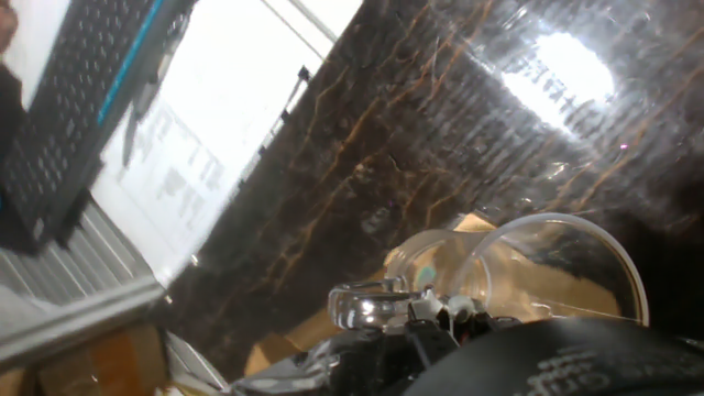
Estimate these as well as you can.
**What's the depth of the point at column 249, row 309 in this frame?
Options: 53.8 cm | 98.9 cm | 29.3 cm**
53.8 cm

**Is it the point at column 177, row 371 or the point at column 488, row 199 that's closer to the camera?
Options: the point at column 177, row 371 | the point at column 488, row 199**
the point at column 488, row 199

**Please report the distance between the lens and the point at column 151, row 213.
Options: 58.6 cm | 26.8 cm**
58.6 cm

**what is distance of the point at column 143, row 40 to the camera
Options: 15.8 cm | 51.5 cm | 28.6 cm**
51.5 cm

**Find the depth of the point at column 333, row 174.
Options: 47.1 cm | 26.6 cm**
47.1 cm

